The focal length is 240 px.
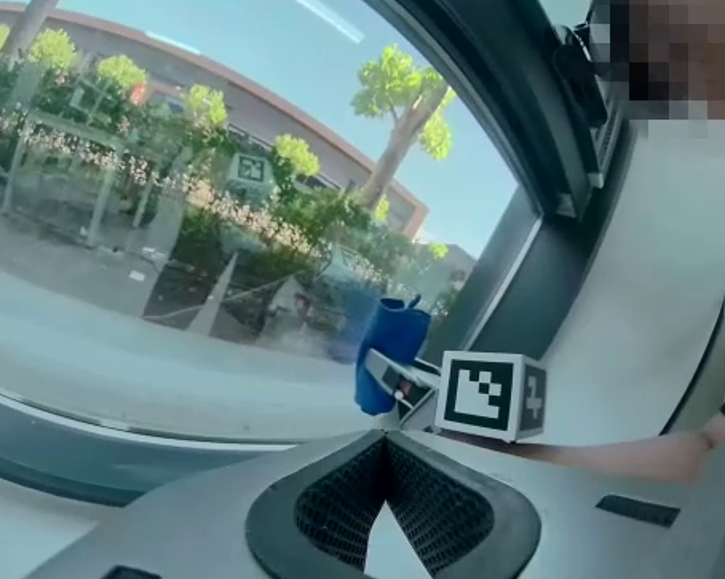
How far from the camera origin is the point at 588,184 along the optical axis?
0.333m

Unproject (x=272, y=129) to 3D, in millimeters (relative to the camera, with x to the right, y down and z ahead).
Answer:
(-106, -187, 251)

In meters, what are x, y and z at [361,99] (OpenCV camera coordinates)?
(-0.004, -0.231, 0.257)

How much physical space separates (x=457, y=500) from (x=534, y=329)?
44.2 centimetres

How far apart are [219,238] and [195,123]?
0.144 meters

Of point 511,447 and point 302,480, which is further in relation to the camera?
point 511,447

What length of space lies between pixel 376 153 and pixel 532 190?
30.1 cm

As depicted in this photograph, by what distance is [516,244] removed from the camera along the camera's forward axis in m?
0.438

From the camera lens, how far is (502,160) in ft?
1.163

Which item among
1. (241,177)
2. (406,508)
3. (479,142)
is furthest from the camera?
(479,142)

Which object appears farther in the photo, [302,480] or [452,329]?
[452,329]

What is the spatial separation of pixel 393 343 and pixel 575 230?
0.421m

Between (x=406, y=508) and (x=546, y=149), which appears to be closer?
(x=406, y=508)

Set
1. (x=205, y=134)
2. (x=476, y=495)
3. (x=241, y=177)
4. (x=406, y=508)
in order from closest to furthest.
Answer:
(x=476, y=495) → (x=406, y=508) → (x=205, y=134) → (x=241, y=177)

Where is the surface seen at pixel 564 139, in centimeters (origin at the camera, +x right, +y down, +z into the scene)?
(28.3, -22.6, 25.5)

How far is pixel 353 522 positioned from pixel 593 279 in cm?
51.4

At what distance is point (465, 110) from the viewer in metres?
0.294

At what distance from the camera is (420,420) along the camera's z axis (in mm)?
191

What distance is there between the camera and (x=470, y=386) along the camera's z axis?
169 millimetres

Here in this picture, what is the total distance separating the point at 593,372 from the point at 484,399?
13.49 inches

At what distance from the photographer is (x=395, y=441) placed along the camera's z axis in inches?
3.42

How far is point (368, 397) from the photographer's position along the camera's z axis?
0.286 metres

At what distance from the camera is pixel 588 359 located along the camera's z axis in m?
0.311
